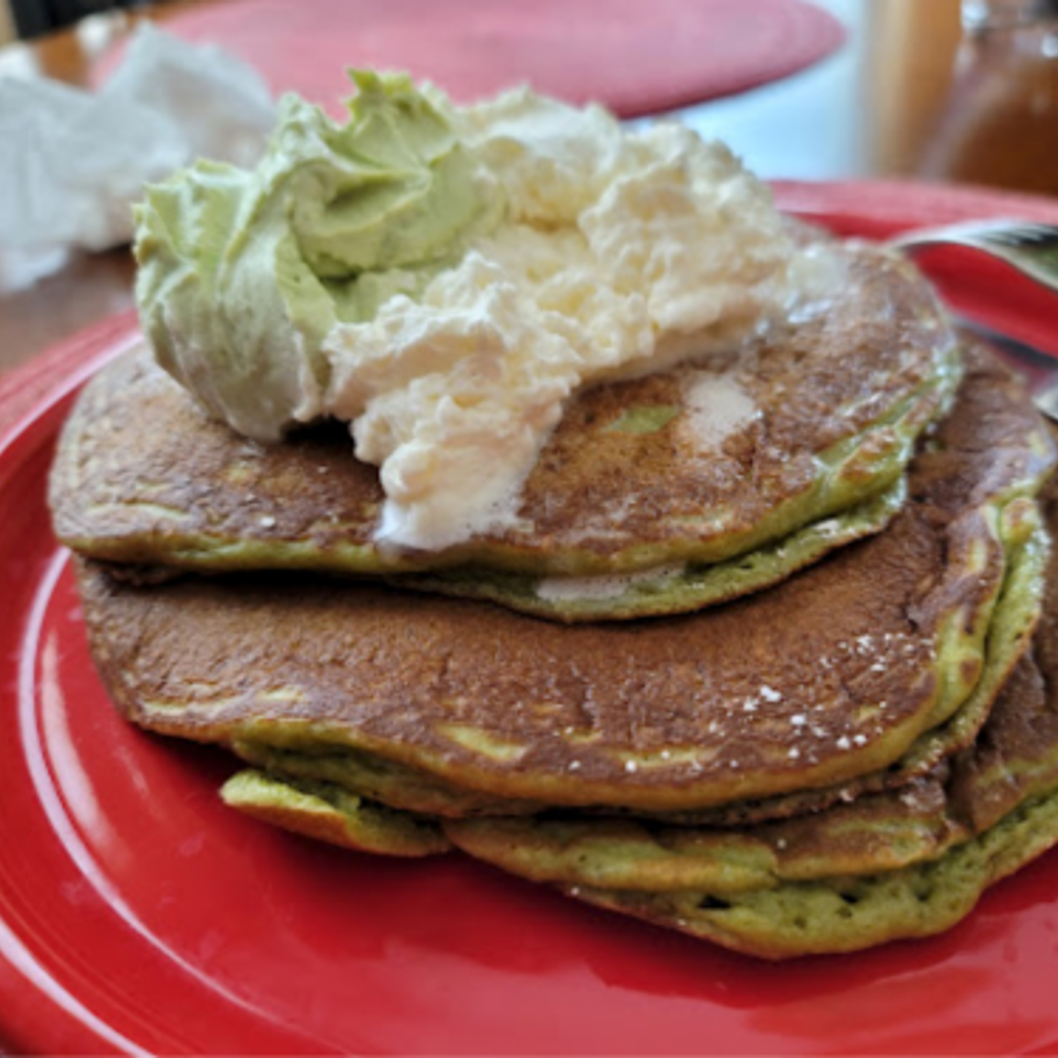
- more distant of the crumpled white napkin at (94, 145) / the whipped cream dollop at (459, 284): the crumpled white napkin
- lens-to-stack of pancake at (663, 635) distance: 0.295 m
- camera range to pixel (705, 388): 0.323 m
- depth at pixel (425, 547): 0.294 m
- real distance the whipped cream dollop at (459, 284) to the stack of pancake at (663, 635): 0.070 m
